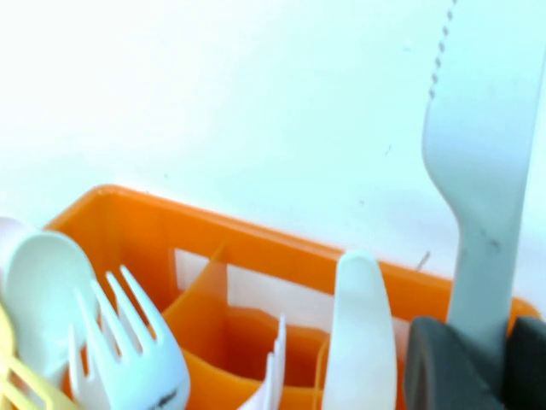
Depth estimate for the point at (41, 111), please. I need it in mm. Answer: 297 mm
How far from the camera would you say the point at (467, 85) is, in mm? Answer: 108 mm
Ranking the point at (79, 113) and the point at (497, 67) by distance from the camera, which comes out farther? Answer: the point at (79, 113)
What's the depth of the point at (520, 398) in this frame, in mm? Answer: 111 mm
How much is the distance from the point at (495, 225) to the point at (520, 398), in mm? Answer: 37 mm
Please tell me the depth of the point at (495, 225) as seen from the camera. I need it in mm. Answer: 113 mm
Estimate how far from the lens the point at (515, 150) is. I need it in mm. Answer: 109 mm
